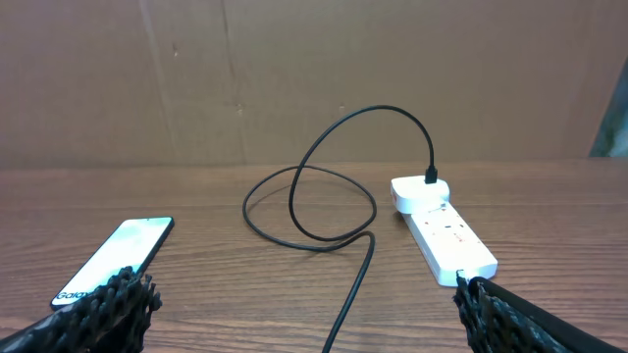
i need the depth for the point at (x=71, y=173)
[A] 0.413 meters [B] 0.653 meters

B

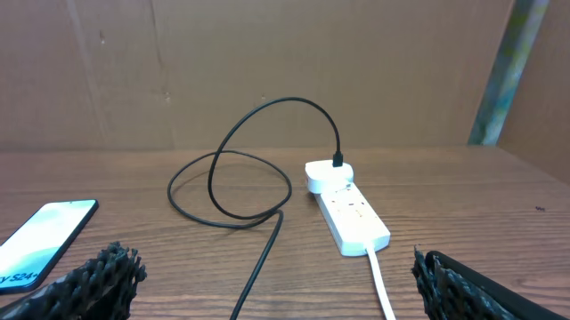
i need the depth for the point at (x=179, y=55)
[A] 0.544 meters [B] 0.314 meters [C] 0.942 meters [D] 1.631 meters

A

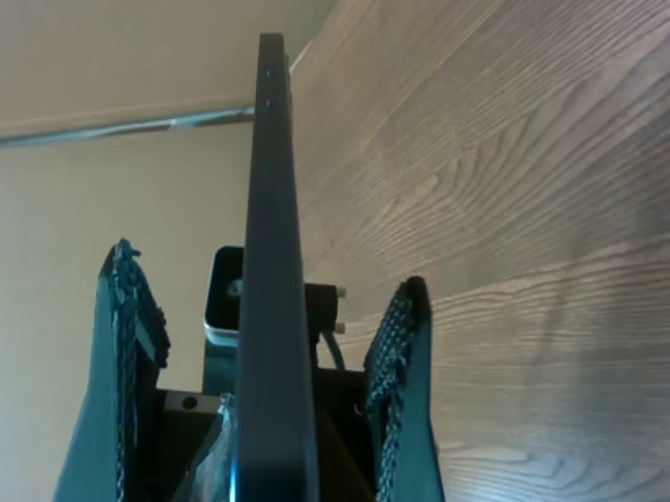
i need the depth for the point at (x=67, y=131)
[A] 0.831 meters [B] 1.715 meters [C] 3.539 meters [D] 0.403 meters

A

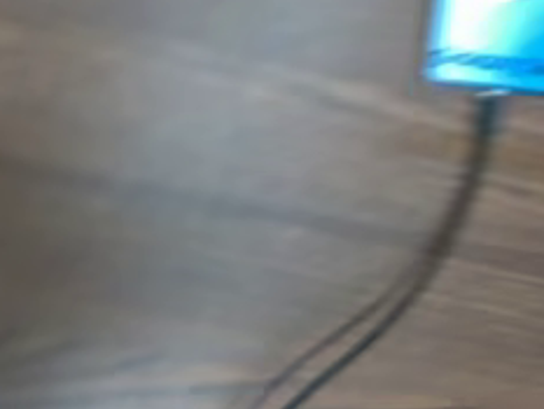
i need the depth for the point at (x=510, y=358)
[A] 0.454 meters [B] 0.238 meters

A

